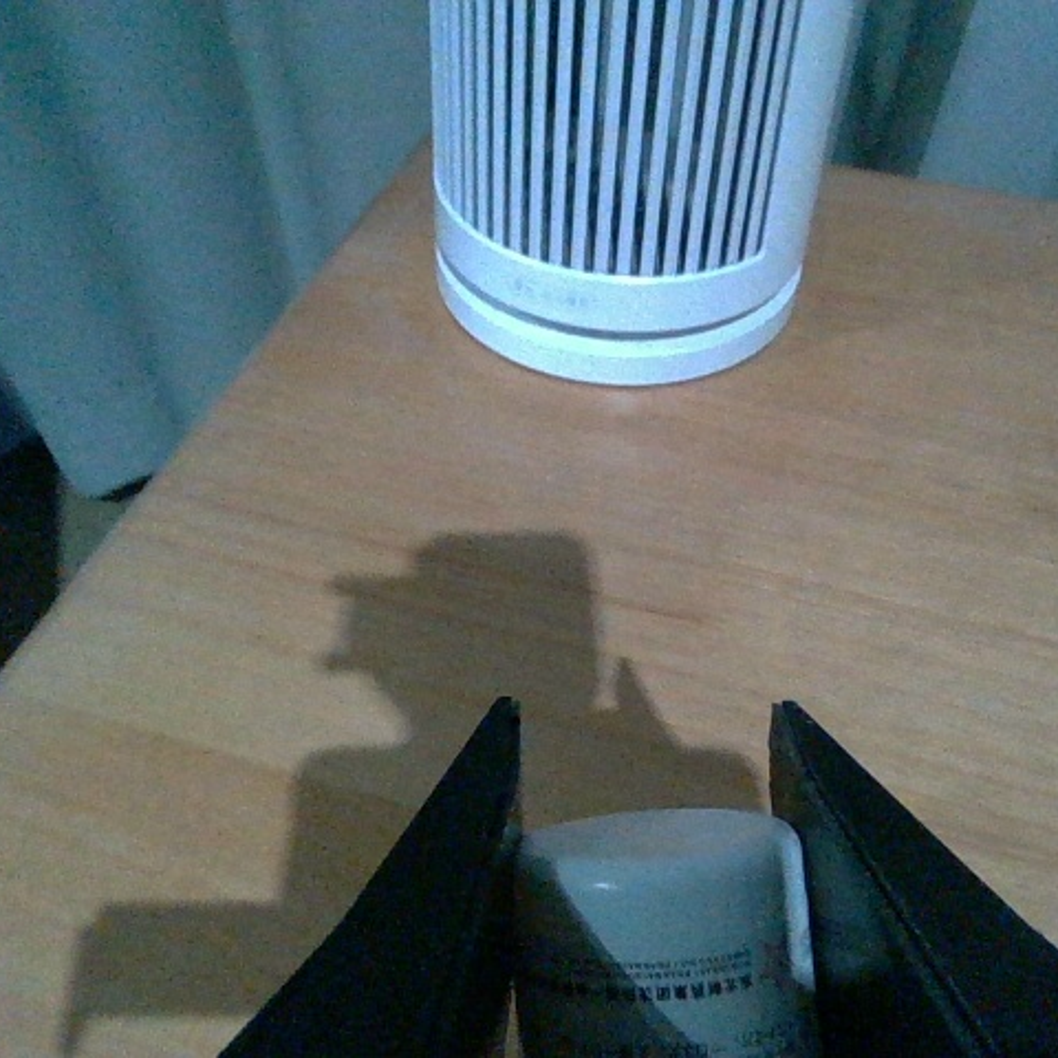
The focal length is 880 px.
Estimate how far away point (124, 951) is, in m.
0.169
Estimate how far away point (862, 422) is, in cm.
27.3
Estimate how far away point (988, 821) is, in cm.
19.1
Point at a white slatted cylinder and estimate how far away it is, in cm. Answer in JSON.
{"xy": [631, 144], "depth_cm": 22.1}
